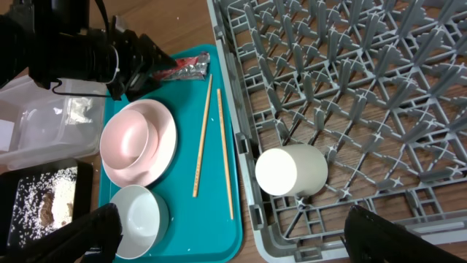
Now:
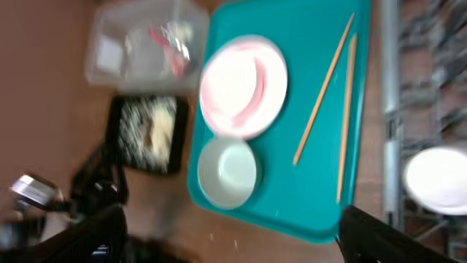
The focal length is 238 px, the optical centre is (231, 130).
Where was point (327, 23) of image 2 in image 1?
[200, 81]
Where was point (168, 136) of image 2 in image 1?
[71, 205]
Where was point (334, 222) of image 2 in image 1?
[233, 239]
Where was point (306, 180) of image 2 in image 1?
[205, 208]
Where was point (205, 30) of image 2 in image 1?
[103, 98]
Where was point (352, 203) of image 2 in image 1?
[241, 217]
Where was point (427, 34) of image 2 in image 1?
[262, 82]
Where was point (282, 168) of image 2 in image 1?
[184, 204]
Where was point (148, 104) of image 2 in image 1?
[48, 178]
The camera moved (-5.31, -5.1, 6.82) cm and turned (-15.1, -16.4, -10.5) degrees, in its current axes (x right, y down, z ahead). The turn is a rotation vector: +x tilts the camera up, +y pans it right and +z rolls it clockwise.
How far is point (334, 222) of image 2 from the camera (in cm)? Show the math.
Match in image 1: (233, 239)
Lens distortion: small
With the camera's turn undone = (233, 239) rotated by (15.1, 16.4, 10.5) degrees = (286, 177)
Parallax in x = 286 − 334 = -48 px
Pixels from centre = 286 − 231 = 55 px
Depth = (focal length × move right − pixels from centre × move ahead) ÷ parallax = (238 × (-5.31) − 55 × 6.82) ÷ (-48) = (-1263.78 − 375.1) ÷ (-48) = -1638.88 ÷ (-48) = 34.1 cm
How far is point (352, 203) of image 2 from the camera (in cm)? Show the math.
Match in image 1: (241, 217)
Lens distortion: small
With the camera's turn undone = (241, 217) rotated by (15.1, 16.4, 10.5) degrees = (299, 160)
Parallax in x = 299 − 352 = -53 px
Pixels from centre = 299 − 231 = 68 px
Depth = (focal length × move right − pixels from centre × move ahead) ÷ parallax = (238 × (-5.31) − 68 × 6.82) ÷ (-53) = (-1263.78 − 463.76) ÷ (-53) = -1727.54 ÷ (-53) = 32.6 cm
